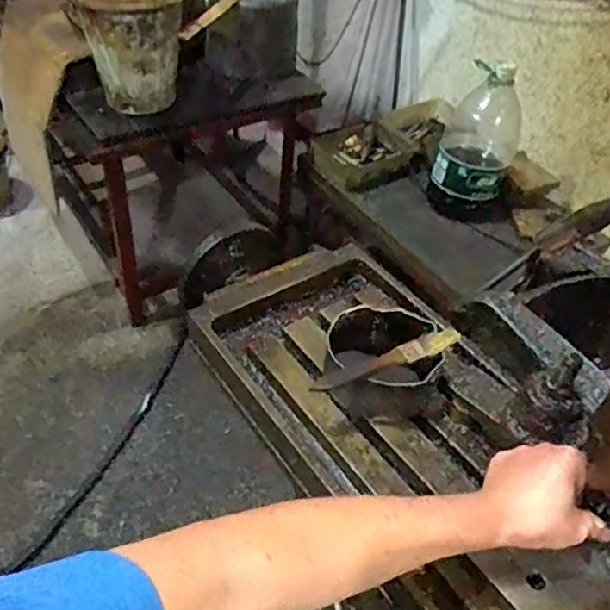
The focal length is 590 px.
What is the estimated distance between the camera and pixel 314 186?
187.4 centimetres

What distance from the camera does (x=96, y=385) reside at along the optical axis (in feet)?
5.298

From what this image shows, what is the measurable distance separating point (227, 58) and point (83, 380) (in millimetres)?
949

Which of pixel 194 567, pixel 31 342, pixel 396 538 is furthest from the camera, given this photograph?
pixel 31 342

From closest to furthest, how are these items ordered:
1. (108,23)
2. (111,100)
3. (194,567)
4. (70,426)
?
(194,567) < (108,23) < (111,100) < (70,426)

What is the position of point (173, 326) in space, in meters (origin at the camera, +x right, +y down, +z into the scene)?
(-0.398, 0.067, 1.773)

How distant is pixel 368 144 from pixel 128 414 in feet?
3.280

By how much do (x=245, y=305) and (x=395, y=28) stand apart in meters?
1.706

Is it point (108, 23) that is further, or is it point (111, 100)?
point (111, 100)

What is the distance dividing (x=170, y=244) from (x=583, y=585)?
2.011m

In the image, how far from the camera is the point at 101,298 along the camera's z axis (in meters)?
1.814

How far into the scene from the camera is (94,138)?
1390mm

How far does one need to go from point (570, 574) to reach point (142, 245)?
204.2 centimetres

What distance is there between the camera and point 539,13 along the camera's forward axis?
5.459 feet

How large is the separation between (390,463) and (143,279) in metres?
1.414

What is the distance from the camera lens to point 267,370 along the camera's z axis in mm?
622

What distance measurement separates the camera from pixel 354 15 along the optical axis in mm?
2039

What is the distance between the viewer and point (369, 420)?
1.868 ft

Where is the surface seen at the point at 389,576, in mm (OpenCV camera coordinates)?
(55, 180, 396)

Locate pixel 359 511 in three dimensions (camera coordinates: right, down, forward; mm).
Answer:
(35, 132, 381)

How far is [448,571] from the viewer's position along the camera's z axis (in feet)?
1.541

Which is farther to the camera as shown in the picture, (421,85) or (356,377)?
(421,85)

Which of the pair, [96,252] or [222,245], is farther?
[96,252]
